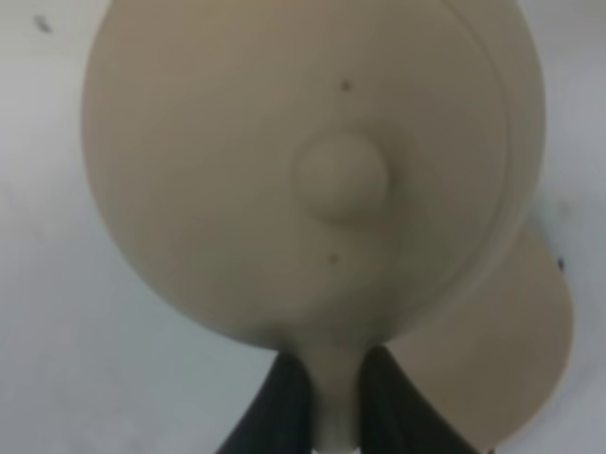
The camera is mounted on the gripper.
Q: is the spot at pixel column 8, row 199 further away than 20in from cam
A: no
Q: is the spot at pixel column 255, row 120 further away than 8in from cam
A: no
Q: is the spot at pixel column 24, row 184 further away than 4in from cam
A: yes
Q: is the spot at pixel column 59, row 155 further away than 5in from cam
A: yes
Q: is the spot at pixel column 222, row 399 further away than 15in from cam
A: no
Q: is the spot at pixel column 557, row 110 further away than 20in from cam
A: no
